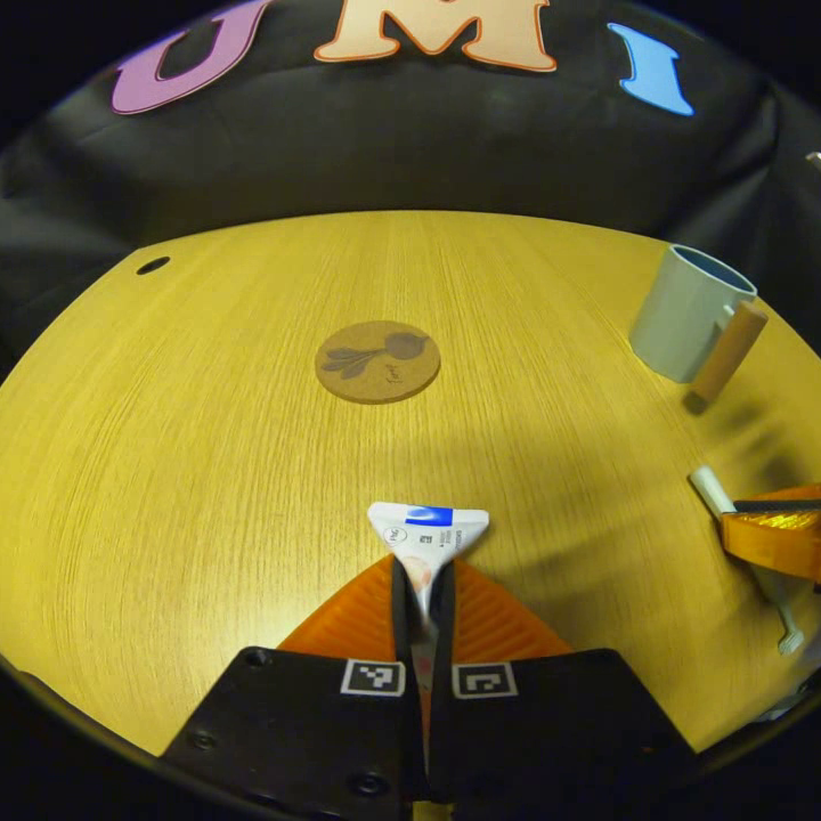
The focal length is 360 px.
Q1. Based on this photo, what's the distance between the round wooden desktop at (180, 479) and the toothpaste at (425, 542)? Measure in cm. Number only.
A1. 15.1

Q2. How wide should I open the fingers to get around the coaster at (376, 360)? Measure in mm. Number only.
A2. 86

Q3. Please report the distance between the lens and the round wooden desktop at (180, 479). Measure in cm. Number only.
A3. 17.6

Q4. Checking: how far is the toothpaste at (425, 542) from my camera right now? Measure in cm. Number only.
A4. 13.8

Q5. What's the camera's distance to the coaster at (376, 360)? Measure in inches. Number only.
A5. 9.6

